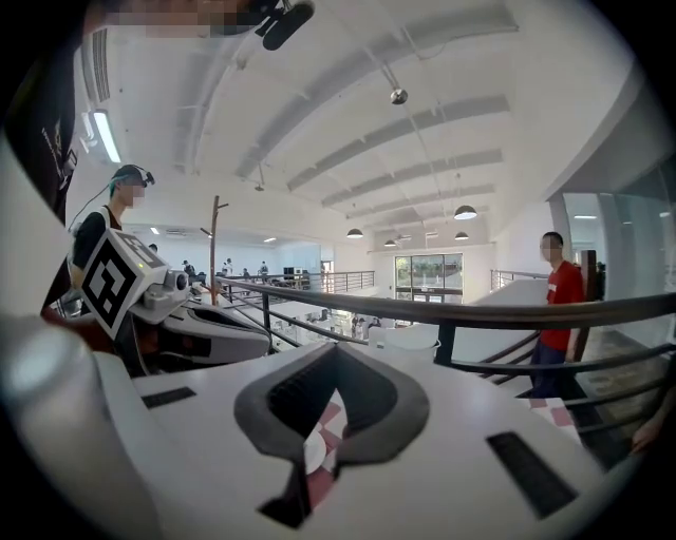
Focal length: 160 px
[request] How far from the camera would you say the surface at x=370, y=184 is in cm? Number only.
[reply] 443
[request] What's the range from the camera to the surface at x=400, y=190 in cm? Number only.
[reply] 451
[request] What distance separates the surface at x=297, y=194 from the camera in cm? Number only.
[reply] 477
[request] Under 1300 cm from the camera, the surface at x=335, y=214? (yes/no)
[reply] yes
